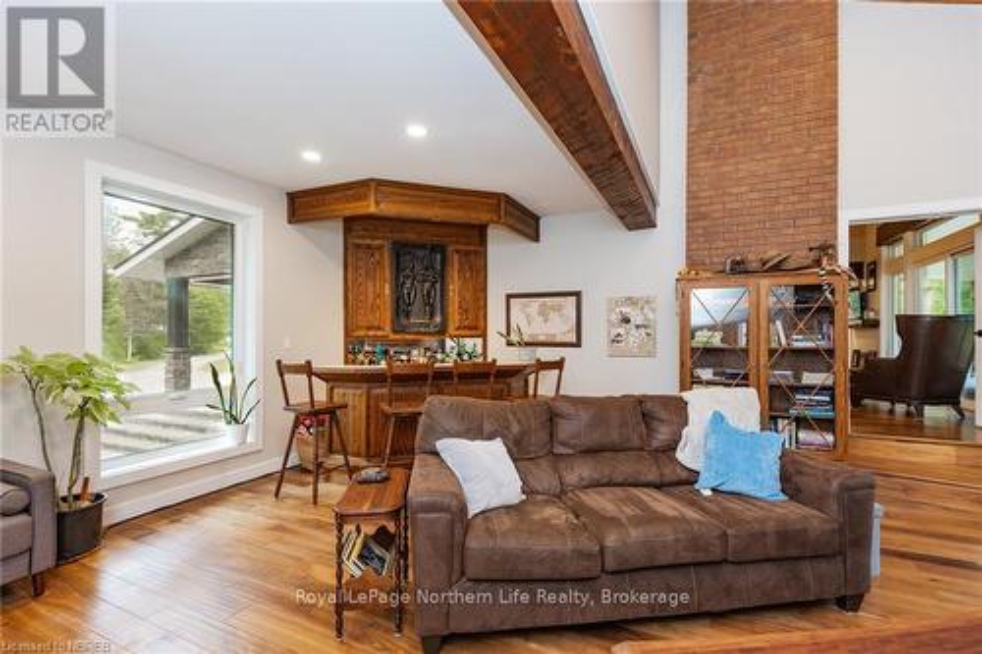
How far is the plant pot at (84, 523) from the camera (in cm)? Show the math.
Edges: (103, 494), (59, 562)
True span: about 45.8 cm
Apparent span = sqrt((103 - 59)^2 + (562 - 494)^2) = 81 px
Focal length: about 480 px
Depth = focal length * true span / apparent span = 480 * 45.8 / 81 = 271.4 cm
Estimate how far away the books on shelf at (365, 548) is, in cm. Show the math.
Edges: (343, 550), (394, 550)
True span: about 23.0 cm
Apparent span = 394 - 343 = 51 px
Depth = focal length * true span / apparent span = 480 * 23.0 / 51 = 216.5 cm
